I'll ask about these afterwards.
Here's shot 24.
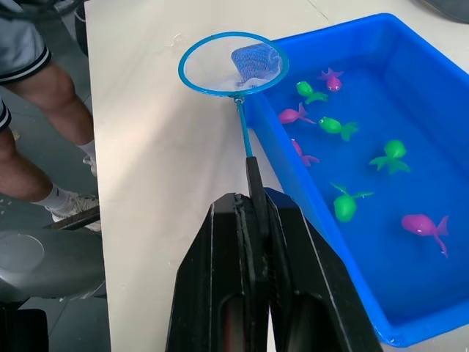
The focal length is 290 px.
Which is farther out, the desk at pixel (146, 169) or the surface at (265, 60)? the desk at pixel (146, 169)
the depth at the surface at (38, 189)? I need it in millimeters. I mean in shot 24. 864 millimetres
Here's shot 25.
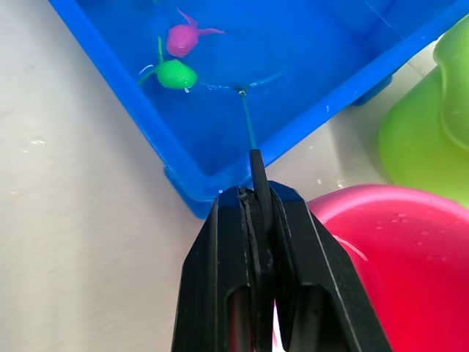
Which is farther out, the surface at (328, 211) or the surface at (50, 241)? the surface at (50, 241)
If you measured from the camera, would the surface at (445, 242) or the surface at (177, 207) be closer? the surface at (445, 242)
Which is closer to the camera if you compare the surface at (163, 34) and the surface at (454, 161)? the surface at (454, 161)
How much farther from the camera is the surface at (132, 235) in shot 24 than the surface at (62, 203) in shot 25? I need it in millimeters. 88 millimetres
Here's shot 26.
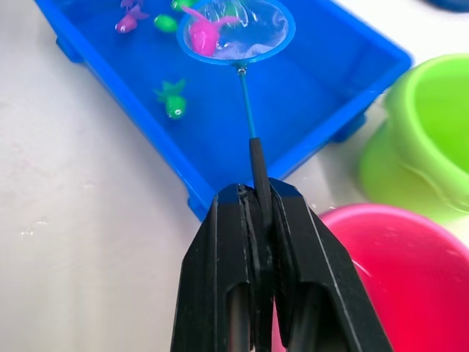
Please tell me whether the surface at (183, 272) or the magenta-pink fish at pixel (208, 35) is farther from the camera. the magenta-pink fish at pixel (208, 35)
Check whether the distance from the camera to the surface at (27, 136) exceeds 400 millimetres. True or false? false
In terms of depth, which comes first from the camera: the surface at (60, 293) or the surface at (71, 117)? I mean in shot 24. the surface at (60, 293)
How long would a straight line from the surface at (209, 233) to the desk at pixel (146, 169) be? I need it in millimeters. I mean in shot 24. 266 millimetres
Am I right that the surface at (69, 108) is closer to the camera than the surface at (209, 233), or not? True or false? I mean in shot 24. false
